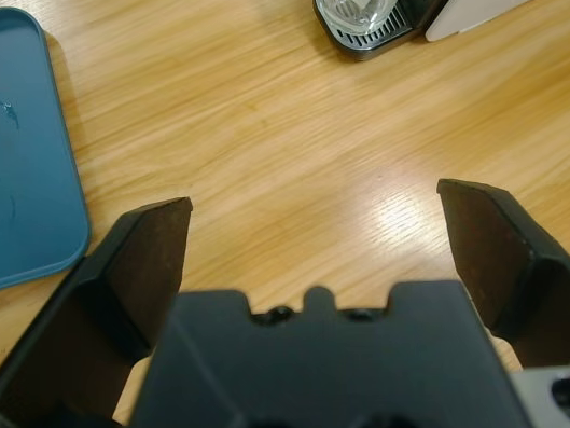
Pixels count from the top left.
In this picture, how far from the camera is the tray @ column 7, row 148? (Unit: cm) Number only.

28.8

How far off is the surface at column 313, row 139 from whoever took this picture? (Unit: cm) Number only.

30.7

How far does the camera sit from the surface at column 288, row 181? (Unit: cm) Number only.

30.2

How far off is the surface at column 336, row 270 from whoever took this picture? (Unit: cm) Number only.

29.6

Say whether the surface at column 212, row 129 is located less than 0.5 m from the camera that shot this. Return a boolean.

True

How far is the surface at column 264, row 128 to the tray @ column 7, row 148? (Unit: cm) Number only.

21.9

